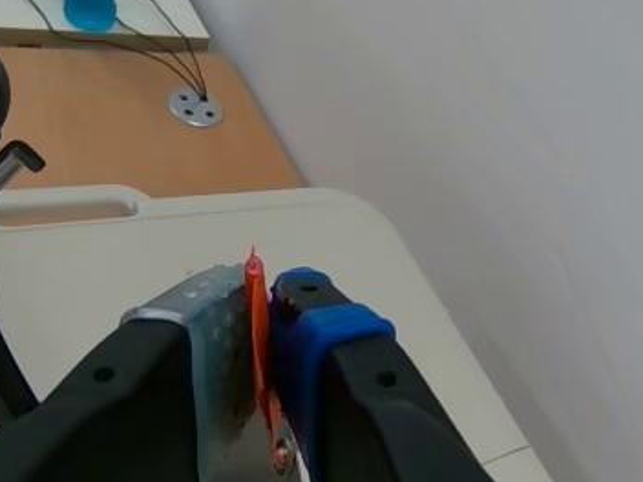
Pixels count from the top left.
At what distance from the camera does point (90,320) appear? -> 45.6 cm.
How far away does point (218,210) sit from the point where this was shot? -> 55.8 cm.
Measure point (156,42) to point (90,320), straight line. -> 67.2 cm.
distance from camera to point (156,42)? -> 103.4 cm.
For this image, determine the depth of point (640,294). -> 59.4 cm.
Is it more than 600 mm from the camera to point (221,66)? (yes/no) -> Yes.
